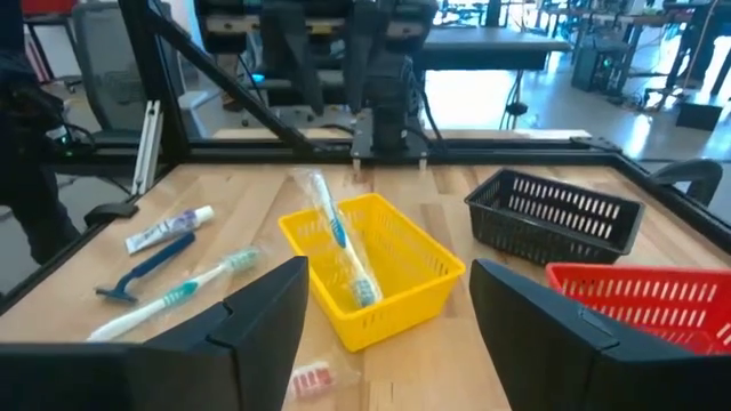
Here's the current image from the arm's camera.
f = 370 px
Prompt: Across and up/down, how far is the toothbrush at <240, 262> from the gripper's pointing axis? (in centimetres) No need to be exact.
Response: 14 left; 13 down

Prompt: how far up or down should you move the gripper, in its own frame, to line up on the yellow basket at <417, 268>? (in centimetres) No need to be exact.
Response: 12 down

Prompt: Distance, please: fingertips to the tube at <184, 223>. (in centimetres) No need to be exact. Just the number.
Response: 40

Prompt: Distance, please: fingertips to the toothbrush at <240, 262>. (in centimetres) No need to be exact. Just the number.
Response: 31

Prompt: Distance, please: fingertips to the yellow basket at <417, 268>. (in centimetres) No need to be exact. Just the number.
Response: 25

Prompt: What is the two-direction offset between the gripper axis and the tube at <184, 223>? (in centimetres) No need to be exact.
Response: 22 left; 12 down

